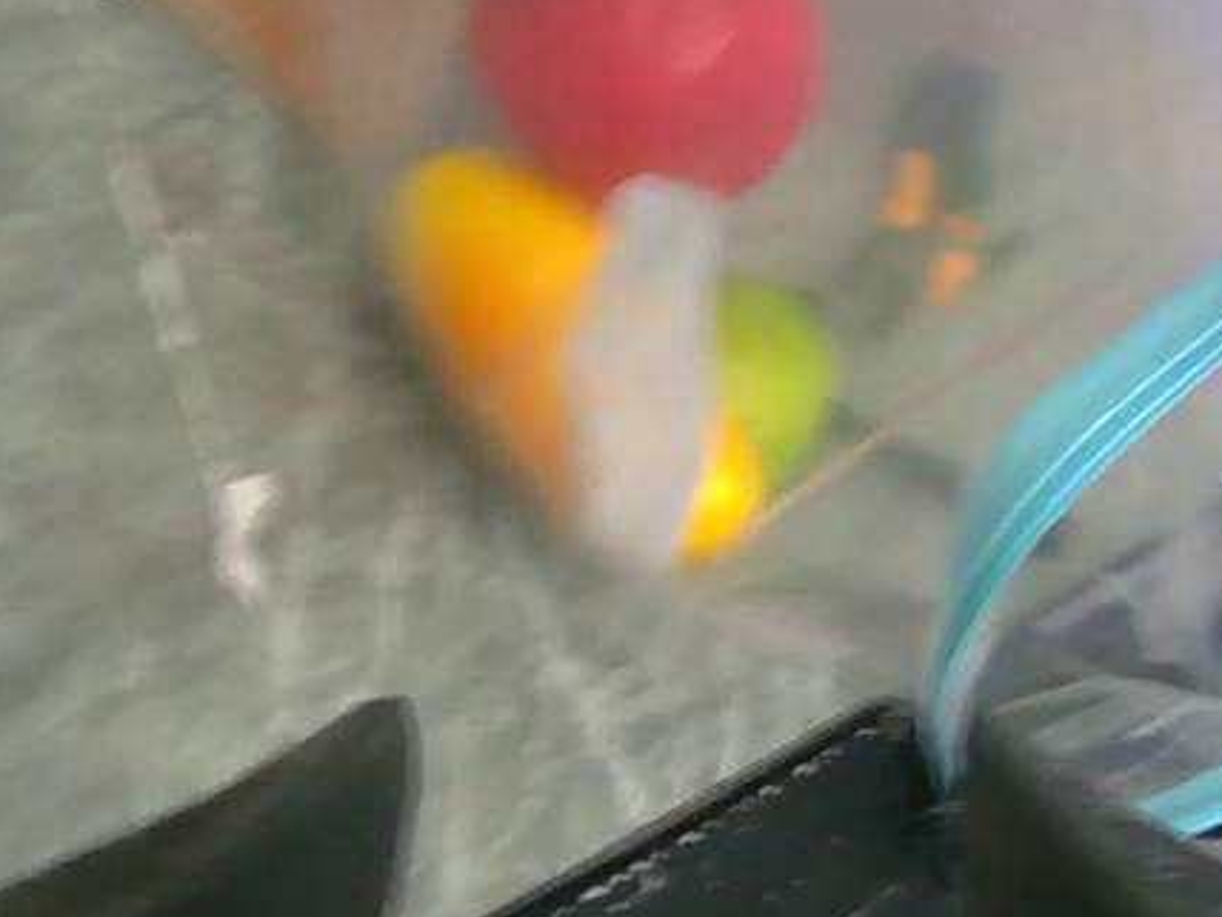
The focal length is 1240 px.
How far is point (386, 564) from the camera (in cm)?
33.5
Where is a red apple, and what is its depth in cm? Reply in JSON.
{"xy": [643, 9], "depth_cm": 25.0}
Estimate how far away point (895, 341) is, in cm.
50.6
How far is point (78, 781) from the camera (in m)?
0.274
